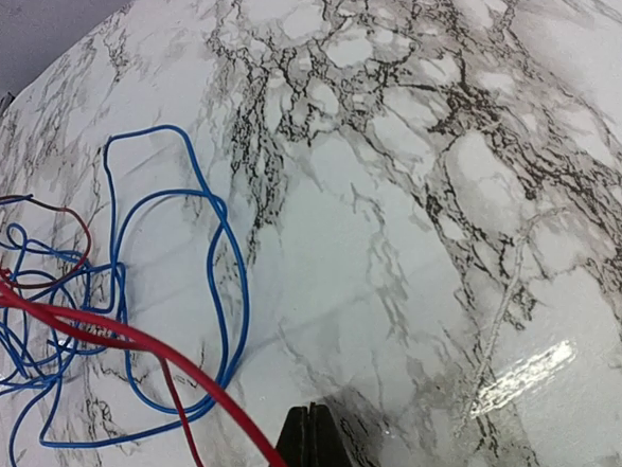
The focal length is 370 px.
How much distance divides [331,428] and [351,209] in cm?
7.0

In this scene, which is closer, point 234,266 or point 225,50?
point 234,266

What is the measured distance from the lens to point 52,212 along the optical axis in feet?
0.605

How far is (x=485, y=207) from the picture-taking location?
0.107 meters

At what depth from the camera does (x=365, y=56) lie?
0.495 ft

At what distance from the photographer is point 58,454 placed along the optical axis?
0.116 meters

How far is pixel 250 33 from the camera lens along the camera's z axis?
0.189 metres

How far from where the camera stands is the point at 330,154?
13.4cm

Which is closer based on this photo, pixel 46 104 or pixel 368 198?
pixel 368 198

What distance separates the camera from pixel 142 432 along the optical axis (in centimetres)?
10.3

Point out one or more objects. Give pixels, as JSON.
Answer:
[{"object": "red cable", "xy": [166, 352]}]

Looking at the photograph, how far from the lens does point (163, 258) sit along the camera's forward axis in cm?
13.9

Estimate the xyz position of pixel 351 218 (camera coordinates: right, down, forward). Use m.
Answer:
(0.013, -0.005, 0.120)

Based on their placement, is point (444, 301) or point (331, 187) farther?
point (331, 187)

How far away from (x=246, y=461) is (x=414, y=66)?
0.160 m

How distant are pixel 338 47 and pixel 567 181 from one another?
11.7cm

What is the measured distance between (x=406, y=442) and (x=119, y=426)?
10.5 centimetres

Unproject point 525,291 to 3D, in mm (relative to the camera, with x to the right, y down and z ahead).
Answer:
(62, 17, 93)
